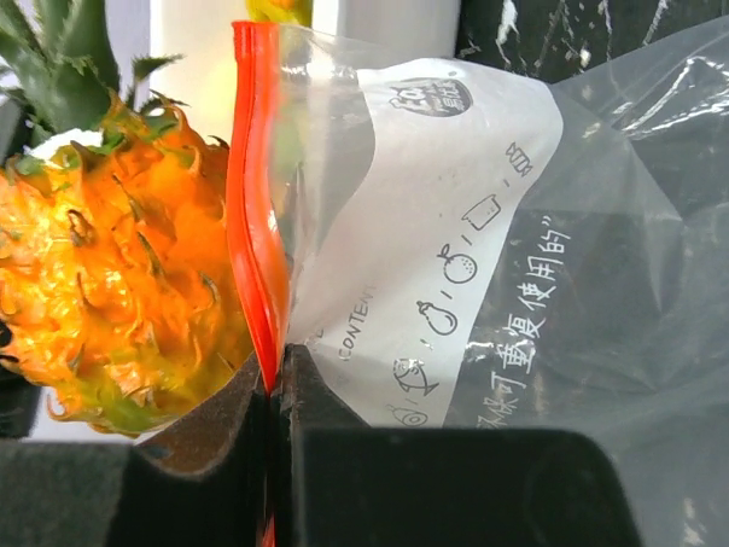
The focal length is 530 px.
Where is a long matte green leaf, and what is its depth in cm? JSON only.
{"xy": [85, 42], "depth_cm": 17.1}
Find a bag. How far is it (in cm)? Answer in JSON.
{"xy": [419, 204], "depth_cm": 16.4}
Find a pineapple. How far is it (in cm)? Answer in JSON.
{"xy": [99, 238], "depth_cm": 14.8}
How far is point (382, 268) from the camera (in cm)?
15.7
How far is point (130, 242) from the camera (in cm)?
14.9
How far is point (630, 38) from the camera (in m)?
0.298
